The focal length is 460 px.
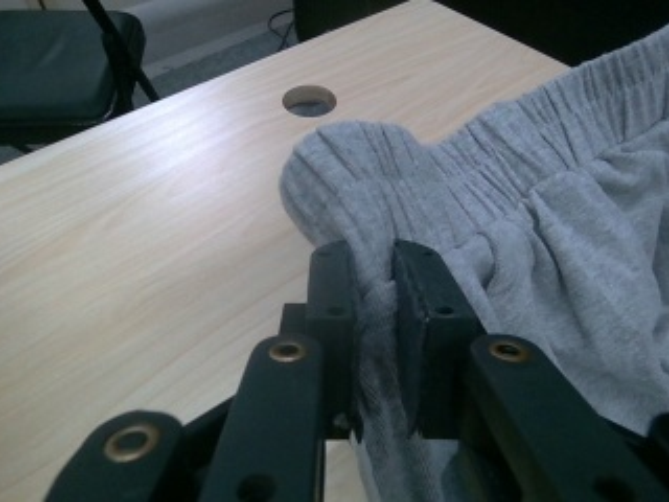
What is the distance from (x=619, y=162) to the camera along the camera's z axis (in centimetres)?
20.6

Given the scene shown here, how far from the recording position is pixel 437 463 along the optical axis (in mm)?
90

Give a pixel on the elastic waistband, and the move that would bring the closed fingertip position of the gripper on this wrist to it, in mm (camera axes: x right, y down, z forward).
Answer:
(471, 147), offset (49, -51, 77)

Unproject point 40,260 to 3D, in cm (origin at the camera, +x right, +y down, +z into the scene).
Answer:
(-19.8, 0.6, 30.1)

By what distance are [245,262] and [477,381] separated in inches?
9.97

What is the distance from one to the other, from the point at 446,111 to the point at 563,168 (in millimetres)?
241

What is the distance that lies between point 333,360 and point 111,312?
0.801 ft

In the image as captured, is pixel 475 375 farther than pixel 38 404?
No

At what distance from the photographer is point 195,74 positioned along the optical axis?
1.639 m

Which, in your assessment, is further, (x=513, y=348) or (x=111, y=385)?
(x=111, y=385)

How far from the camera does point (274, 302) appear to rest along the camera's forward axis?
291 millimetres

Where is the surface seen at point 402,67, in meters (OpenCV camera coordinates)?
(0.069, -0.185, 0.460)

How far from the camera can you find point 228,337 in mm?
274

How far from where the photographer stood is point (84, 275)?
29.6 centimetres

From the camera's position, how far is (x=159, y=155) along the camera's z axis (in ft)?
1.204

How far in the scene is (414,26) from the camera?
513mm

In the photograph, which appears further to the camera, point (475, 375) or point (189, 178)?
point (189, 178)

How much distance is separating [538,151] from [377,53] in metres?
0.326
